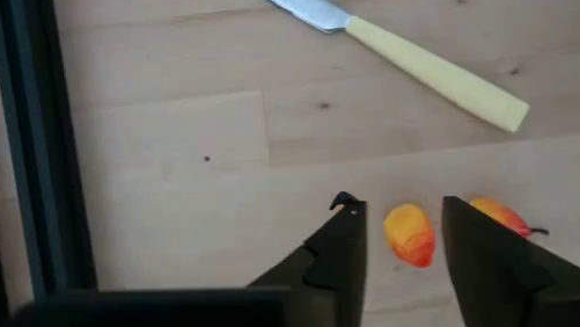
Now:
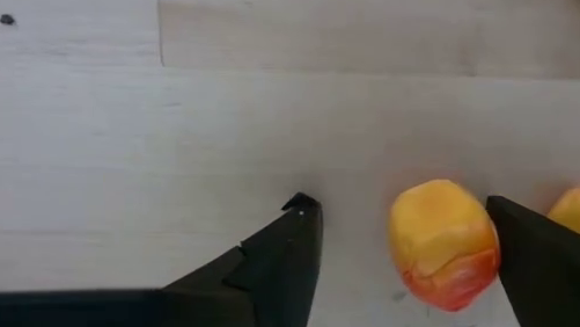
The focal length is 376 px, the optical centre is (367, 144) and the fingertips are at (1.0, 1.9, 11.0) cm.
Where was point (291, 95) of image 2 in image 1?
[332, 172]
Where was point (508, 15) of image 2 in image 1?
[426, 122]
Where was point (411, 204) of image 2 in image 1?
[391, 215]
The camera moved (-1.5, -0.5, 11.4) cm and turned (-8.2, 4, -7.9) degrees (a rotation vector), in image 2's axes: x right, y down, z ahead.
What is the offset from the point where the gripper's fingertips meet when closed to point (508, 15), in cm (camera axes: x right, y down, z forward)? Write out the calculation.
Match in image 1: (426, 122)
Lens distortion: small
Without the rotation = (426, 122) rotated by (8.2, -4, 7.9) degrees = (406, 74)
Disparity in x = 406 - 508 = -102 px
Pixels from centre = 406 - 367 = 39 px
Depth = (focal length · move right - pixels from centre · move ahead) / disparity = (376 · (-1.5) - 39 · 11.4) / (-102) = (-564 - 444.6) / (-102) = -1008.6 / (-102) = 9.9 cm
Right of the camera = (x - centre x) · depth / focal length = (508 - 367) · 9.9 / 376 = 3.7 cm
Down from the camera = (y - centre y) · depth / focal length = (15 - 144) · 9.9 / 376 = -3.4 cm
Offset = (right, down, depth) - fingertips = (3.7, -3.4, 9.9) - (1.0, 1.9, 11.0) = (2.7, -5.3, -1.1) cm
If I closed now, would that point be between the fingertips? no
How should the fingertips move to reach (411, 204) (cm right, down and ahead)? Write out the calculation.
Match in image 1: (391, 215)
Lens distortion: small
Without the rotation = (391, 215) rotated by (8.2, -4, 7.9) degrees = (358, 161)
Disparity in x = 358 - 411 = -53 px
Pixels from centre = 358 - 367 = -9 px
Depth = (focal length · move right - pixels from centre · move ahead) / disparity = (376 · (-1.5) - (-9) · 11.4) / (-53) = (-564 - (-102.6)) / (-53) = -461.4 / (-53) = 8.7 cm
Right of the camera = (x - centre x) · depth / focal length = (411 - 367) · 8.7 / 376 = 1.0 cm
Down from the camera = (y - centre y) · depth / focal length = (204 - 144) · 8.7 / 376 = 1.4 cm
Offset = (right, down, depth) - fingertips = (1.0, 1.4, 8.7) - (1.0, 1.9, 11.0) = (0.0, -0.5, -2.3) cm
If I closed now, would that point be between the fingertips? maybe
